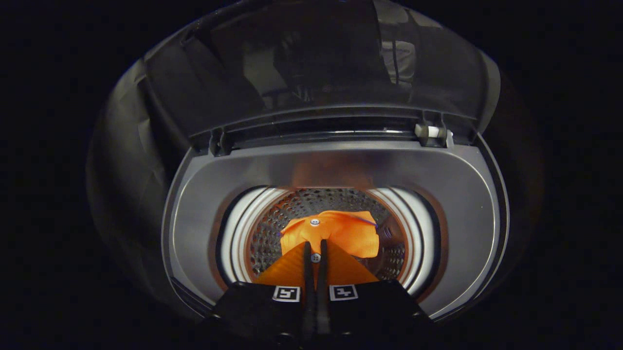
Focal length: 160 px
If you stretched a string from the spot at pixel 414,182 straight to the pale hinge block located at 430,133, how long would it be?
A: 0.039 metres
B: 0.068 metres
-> B
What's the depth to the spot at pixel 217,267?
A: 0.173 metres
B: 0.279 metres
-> A
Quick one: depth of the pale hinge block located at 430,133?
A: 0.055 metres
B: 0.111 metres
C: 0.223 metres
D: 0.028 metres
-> B
